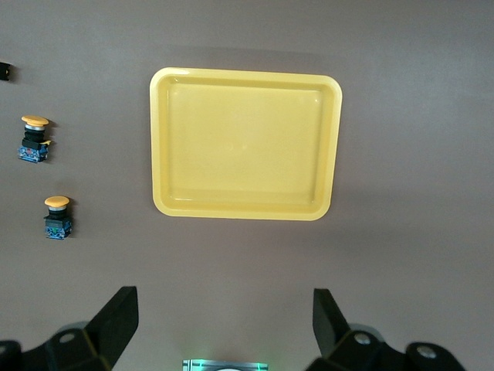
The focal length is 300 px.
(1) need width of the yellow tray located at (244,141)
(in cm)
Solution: 33.2 centimeters
